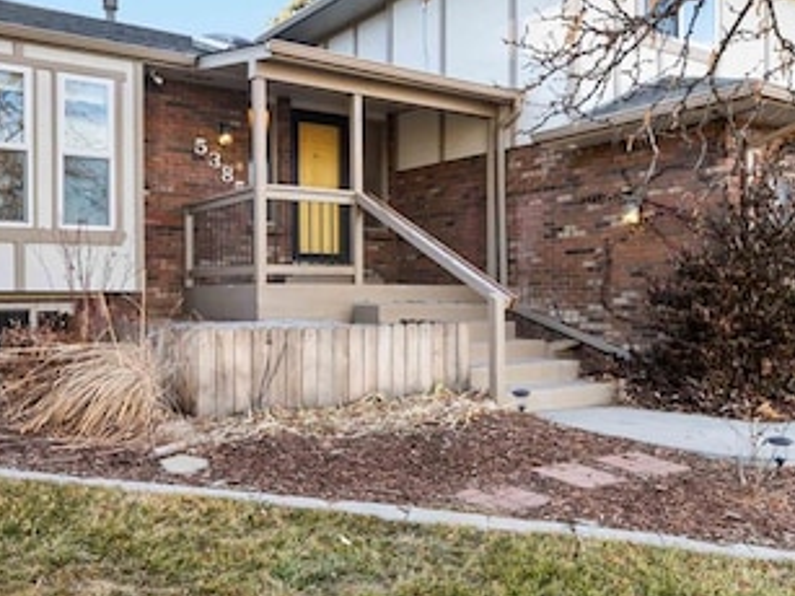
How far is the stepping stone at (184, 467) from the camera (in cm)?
446.5
